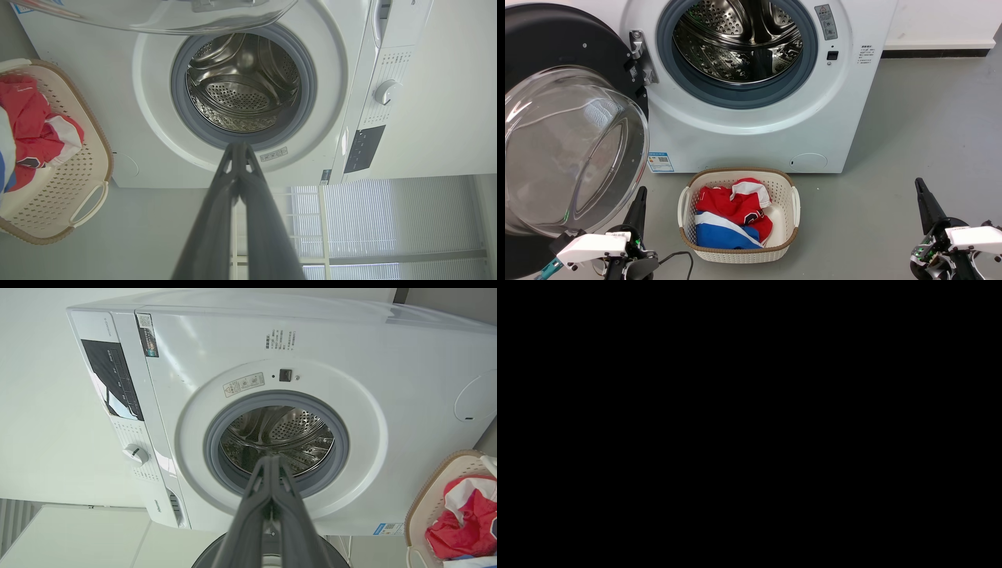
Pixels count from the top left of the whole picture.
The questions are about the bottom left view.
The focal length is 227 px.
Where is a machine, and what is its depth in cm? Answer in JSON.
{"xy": [388, 380], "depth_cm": 40.6}
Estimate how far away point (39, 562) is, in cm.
124.1
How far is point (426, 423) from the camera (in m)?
0.464
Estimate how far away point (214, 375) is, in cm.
40.4
